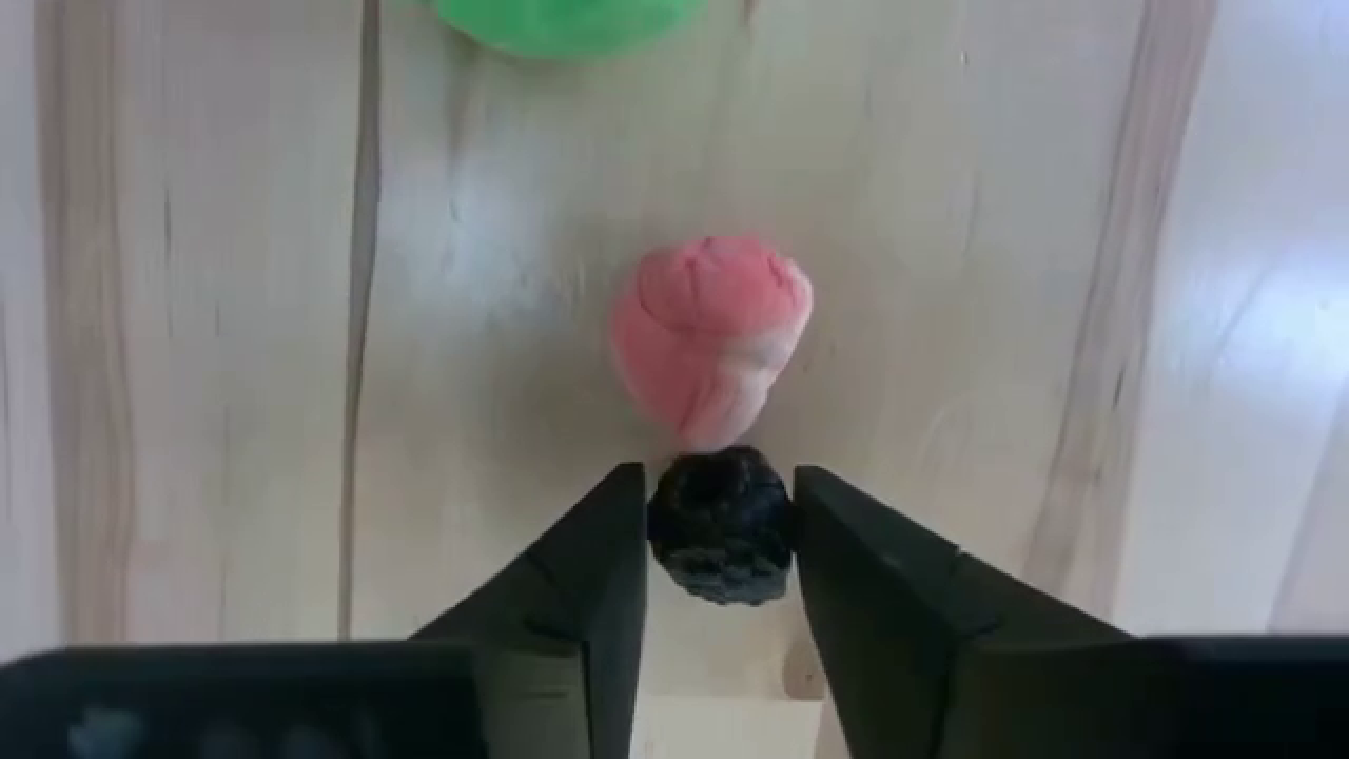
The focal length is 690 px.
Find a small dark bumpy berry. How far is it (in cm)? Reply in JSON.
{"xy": [717, 523], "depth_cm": 9.8}
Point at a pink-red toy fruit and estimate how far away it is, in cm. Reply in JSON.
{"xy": [711, 340], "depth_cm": 9.0}
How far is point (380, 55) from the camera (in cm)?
9.7
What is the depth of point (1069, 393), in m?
0.116
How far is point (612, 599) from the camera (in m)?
0.068
